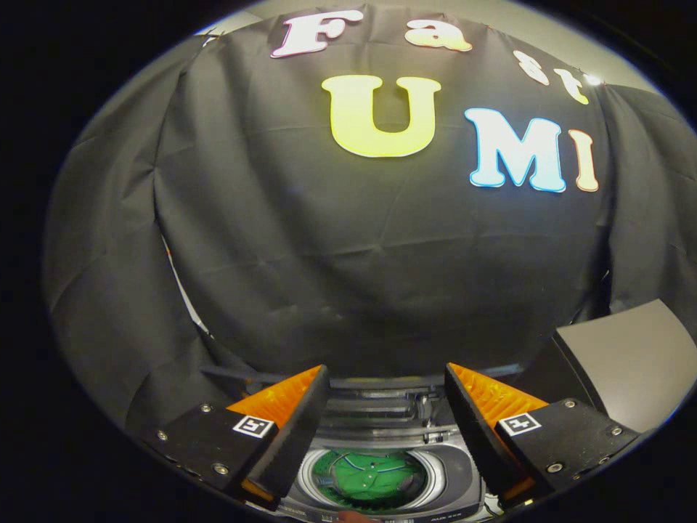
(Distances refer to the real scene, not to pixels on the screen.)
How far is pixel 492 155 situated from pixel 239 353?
1082mm

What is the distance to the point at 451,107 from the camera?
49.1 cm

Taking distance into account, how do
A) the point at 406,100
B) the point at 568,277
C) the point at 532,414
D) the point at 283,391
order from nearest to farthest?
1. the point at 532,414
2. the point at 283,391
3. the point at 406,100
4. the point at 568,277

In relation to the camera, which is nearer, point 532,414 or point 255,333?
point 532,414

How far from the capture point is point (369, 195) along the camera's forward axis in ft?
1.96

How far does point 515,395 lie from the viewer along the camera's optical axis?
76mm

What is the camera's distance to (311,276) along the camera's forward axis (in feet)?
2.17

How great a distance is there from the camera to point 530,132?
1.528ft

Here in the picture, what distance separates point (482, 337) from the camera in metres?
0.76

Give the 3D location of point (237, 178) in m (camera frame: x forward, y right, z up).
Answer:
(0.517, -0.288, 0.237)

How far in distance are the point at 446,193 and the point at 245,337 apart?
2.571 ft

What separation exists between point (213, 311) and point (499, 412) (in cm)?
73.5

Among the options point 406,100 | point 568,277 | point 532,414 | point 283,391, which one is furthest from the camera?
point 568,277

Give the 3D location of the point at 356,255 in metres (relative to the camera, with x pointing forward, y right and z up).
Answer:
(0.652, 0.020, 0.019)

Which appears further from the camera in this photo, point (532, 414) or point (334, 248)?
point (334, 248)

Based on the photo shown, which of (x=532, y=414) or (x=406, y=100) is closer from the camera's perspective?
(x=532, y=414)

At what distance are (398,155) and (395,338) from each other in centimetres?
65.3

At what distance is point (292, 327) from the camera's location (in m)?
0.70

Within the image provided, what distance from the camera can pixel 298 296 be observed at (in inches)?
26.52

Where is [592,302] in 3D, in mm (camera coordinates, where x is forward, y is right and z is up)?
(648, 1123, -211)

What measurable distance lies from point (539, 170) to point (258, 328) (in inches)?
41.47

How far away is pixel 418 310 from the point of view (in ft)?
2.35

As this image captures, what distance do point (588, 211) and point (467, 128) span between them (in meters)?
0.60
